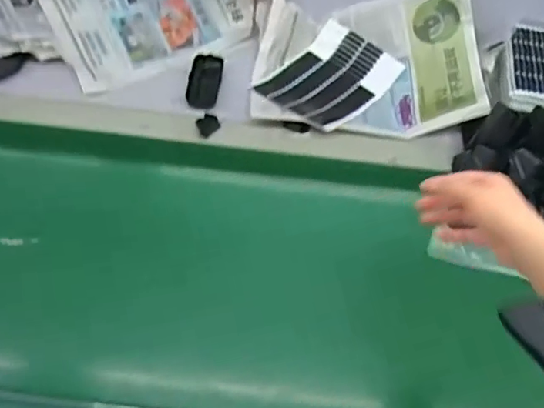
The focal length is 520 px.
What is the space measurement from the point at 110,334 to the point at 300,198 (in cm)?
35.2

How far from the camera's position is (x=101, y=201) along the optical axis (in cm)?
75.9

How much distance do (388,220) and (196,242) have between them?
11.91 inches

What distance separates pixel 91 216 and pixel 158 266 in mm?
126

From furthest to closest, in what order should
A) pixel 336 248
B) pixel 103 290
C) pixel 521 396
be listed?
pixel 336 248, pixel 103 290, pixel 521 396

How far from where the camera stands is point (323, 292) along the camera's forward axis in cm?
82.7

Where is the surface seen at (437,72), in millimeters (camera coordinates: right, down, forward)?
(273, -217, 856)

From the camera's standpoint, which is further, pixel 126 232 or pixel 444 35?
pixel 444 35

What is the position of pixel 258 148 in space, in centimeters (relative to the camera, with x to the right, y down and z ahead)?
(-2.2, -8.8, 83.0)

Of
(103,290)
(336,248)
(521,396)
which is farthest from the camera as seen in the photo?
(336,248)

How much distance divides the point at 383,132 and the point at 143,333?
487mm

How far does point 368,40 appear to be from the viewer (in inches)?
35.93

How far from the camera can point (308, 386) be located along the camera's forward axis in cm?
79.6

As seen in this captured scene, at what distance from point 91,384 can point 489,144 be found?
65.8cm

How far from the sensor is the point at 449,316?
748mm

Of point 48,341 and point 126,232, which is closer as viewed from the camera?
point 48,341

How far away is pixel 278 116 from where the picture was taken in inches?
32.10

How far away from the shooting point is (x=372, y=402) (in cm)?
77.0

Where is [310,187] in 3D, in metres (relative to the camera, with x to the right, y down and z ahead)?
(0.061, -0.027, 0.832)

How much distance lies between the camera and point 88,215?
749 mm

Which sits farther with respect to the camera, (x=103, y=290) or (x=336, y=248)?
(x=336, y=248)

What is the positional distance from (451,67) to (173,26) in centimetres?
47.6

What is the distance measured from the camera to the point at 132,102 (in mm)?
823
